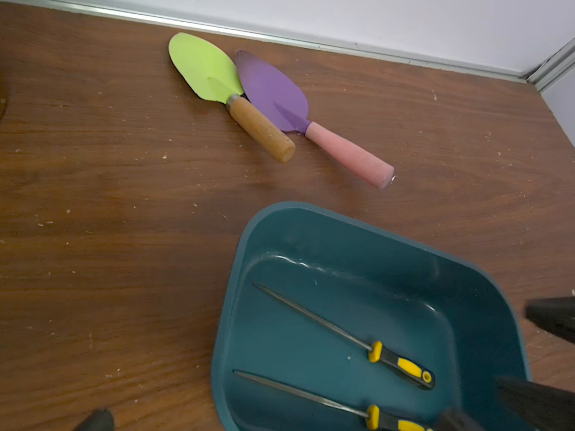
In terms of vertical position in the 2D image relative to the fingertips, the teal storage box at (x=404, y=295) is further up.
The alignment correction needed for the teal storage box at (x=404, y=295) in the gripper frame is 128 mm right and 109 mm down.
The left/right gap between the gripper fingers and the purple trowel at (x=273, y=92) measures 2 mm right.
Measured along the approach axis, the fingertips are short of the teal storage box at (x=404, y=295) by 197 mm.
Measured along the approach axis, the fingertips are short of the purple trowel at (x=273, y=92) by 344 mm.
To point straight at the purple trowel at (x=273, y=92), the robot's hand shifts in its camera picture up.
